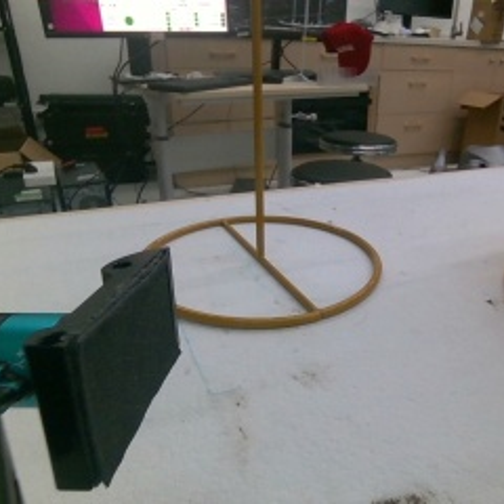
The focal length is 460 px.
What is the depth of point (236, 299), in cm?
25.5
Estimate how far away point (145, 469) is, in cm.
15.1
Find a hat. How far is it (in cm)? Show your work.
Location: (345, 38)
Edge pixels: (332, 27), (368, 62)
Size in pixels = √((368 − 332)² + (62 − 27)²) = 50 px
Physical size ≈ 18.8 cm
Depth = focal length × physical size / size in pixels = 460 × 18.8 / 50 = 173.0 cm
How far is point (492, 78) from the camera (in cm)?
319.6
